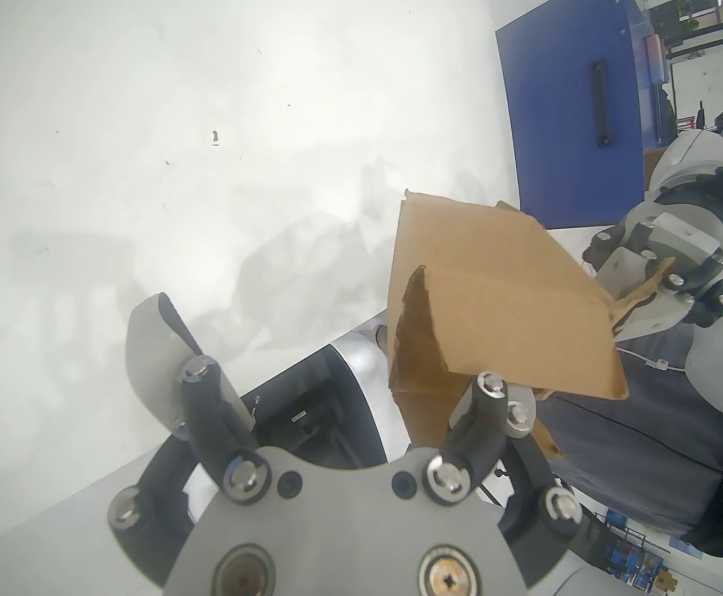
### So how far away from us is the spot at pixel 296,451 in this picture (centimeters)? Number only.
67.9

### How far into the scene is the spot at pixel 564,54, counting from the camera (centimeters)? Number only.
40.8

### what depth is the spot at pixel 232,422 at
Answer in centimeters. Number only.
7.3

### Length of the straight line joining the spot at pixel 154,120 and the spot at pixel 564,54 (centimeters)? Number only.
61.7

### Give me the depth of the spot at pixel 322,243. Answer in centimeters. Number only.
27.5

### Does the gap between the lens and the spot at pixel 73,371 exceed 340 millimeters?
no

